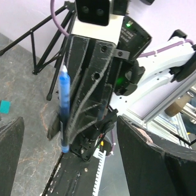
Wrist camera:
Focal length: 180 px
For pixel (x=28, y=37) and pixel (x=141, y=8), how much farther from the camera is the first in cm? Roughly is fine. Write numbers in words.
ten centimetres

Is pixel (x=15, y=122) nearer the camera than pixel (x=169, y=66), or is it the reverse?
pixel (x=15, y=122)

Depth to pixel (x=25, y=61), please. In cm, please. Roughly is fine. Write numbers in words.
sixty-nine centimetres

Along the viewing direction, how far away is pixel (x=46, y=147) in cm? Roughly is fine. Write numbers in words.
forty-eight centimetres

Estimate the camera's range to pixel (x=101, y=36). In cm, please. Roughly is fine. Write numbers in words.
twenty-one centimetres

